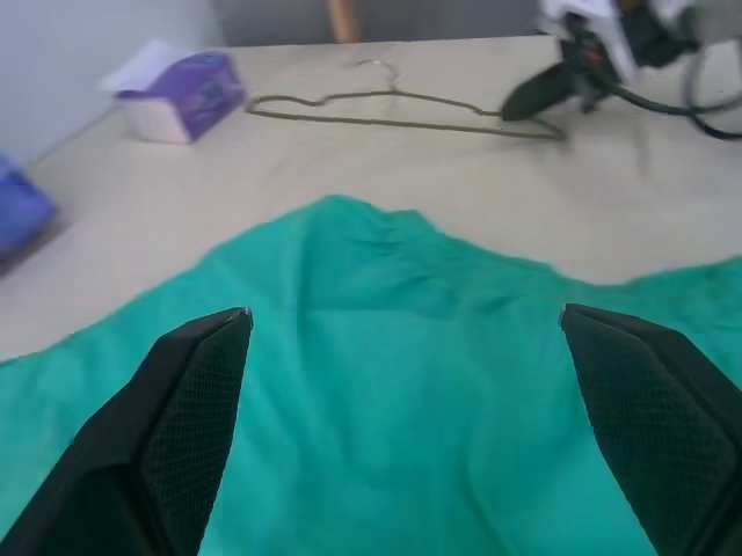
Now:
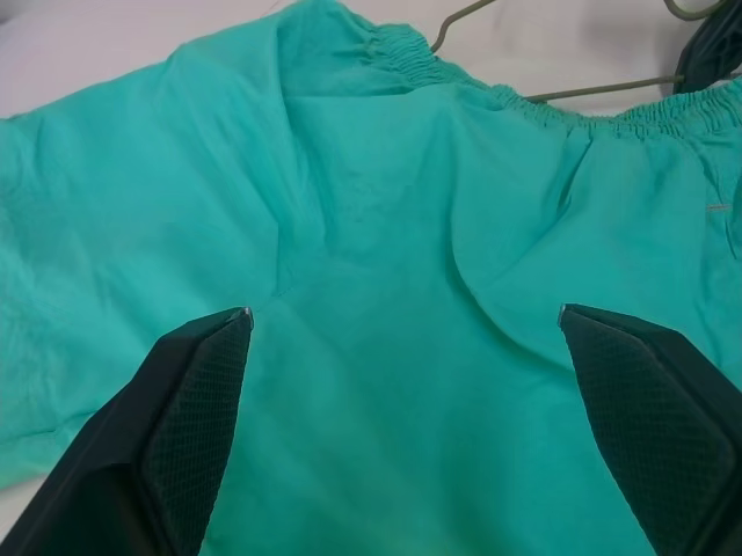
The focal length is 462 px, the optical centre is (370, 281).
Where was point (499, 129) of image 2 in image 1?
[503, 331]
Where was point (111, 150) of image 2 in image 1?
hidden
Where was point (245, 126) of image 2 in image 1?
[269, 342]
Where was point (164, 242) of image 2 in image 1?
hidden
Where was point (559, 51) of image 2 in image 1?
[559, 211]
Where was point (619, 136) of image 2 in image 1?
hidden
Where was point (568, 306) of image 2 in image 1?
on the gripper
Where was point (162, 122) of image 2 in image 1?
hidden
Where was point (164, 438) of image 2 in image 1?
on the gripper
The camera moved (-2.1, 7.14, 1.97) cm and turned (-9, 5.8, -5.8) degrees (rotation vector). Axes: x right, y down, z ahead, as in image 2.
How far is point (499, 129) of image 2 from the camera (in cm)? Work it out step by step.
In image 1: (503, 331)
Lens distortion: small
Without the rotation = (503, 331) rotated by (9, -5.8, 5.8) degrees = (451, 268)
Disparity in y = 268 - 129 = 139 px
Pixels from centre = 268 - 281 = -13 px
Depth = (focal length * move down - pixels from centre * move ahead) / disparity = (462 * 7.14 - (-13) * 1.97) / 139 = (3298.68 - (-25.61)) / 139 = 3324.29 / 139 = 23.9 cm
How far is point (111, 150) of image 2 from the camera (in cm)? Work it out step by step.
In image 1: hidden, so can't triangulate
Depth by eye ~ 27.0 cm
